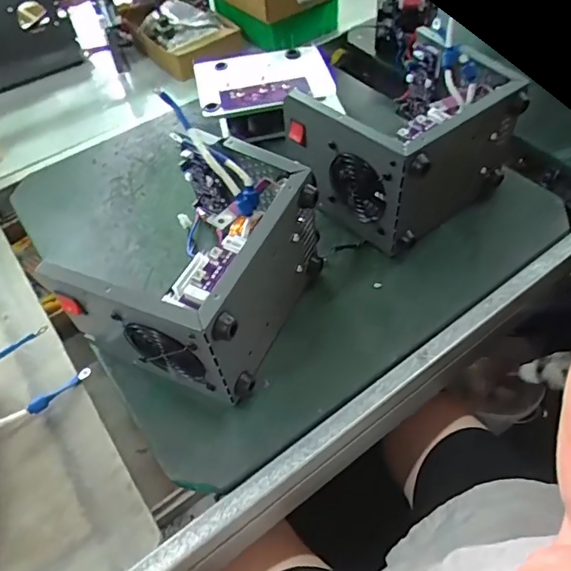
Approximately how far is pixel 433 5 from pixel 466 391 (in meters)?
0.773

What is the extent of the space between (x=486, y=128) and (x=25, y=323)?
0.599m

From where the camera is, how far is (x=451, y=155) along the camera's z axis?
1.859ft

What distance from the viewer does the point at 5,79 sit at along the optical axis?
3.396 feet

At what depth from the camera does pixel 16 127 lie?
83.2 centimetres

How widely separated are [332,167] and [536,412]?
841 millimetres

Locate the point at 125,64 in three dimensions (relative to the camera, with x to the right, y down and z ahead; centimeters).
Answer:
(-30.0, -41.4, 94.7)

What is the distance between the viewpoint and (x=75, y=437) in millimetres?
527

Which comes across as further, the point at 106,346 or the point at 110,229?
the point at 110,229

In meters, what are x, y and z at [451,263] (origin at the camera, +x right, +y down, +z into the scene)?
(0.208, -0.028, 0.629)

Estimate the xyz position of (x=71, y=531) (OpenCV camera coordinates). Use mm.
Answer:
(-200, 230, 471)

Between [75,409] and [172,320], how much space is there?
217 mm

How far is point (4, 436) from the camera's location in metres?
0.522

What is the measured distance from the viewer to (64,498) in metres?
0.488

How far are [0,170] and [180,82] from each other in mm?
335

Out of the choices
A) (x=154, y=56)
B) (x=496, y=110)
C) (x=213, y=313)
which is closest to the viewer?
(x=213, y=313)

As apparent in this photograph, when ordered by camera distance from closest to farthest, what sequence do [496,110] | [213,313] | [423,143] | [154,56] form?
[213,313], [423,143], [496,110], [154,56]

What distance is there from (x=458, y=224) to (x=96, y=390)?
501mm

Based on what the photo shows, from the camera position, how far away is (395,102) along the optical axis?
87.0cm

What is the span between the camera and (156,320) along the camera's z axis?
16.69 inches

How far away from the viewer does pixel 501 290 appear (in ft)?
1.952

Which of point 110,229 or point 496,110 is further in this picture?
point 110,229
